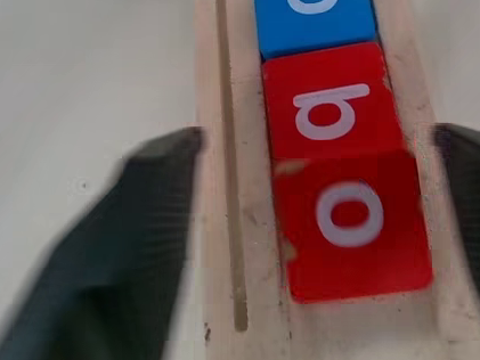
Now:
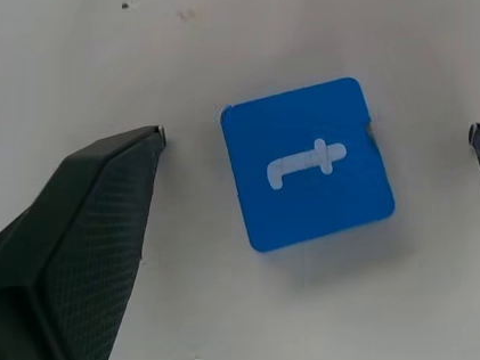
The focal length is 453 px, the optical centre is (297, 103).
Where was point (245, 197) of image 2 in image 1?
moved
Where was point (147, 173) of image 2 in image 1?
on the gripper
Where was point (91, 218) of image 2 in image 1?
on the gripper
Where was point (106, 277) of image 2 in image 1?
on the gripper
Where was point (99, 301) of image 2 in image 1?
on the gripper
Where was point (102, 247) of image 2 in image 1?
on the gripper
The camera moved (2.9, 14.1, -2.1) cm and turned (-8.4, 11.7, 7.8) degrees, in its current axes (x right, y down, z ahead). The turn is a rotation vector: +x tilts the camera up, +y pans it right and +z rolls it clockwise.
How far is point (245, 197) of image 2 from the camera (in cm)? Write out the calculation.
In image 1: it moved, so can't triangulate
Estimated depth ~ 9.0 cm
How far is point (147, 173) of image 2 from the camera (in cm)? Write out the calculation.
In image 1: it moves with the camera, so can't triangulate
Estimated depth ~ 8.8 cm
